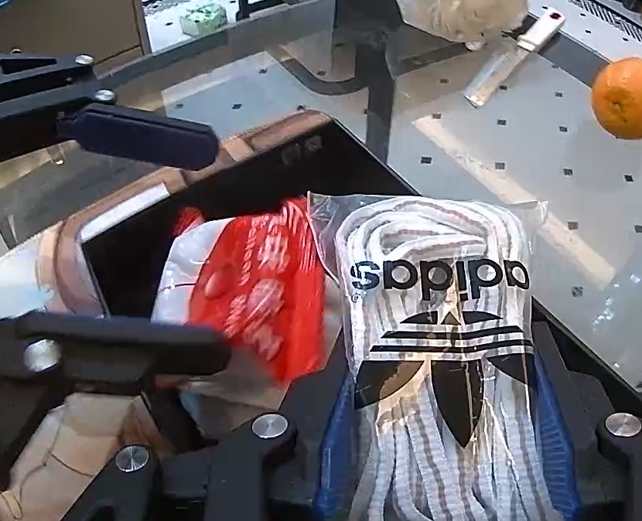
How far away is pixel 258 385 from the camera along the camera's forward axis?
13.3cm

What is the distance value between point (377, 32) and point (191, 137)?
288 millimetres

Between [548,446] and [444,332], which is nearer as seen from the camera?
[548,446]

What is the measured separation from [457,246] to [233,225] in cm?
6.9

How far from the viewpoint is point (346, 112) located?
0.319 metres

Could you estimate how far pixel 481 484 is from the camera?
3.33 inches

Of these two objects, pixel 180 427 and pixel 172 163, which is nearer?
pixel 180 427

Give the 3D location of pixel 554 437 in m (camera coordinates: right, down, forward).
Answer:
(0.041, 0.034, 0.076)

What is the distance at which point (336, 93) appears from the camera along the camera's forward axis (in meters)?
0.333

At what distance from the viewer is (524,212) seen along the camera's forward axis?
0.404 feet

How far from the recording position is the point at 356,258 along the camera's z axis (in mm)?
116

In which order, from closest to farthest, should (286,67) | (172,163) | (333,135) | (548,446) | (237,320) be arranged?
(548,446) < (237,320) < (172,163) < (333,135) < (286,67)

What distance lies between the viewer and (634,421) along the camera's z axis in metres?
0.069

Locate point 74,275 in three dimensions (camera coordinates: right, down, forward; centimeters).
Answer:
(-14.2, 1.1, 24.5)

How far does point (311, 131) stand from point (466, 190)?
0.123 meters

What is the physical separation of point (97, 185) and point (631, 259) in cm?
34.0

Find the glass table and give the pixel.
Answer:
(501,179)

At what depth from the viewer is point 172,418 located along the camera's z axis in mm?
141
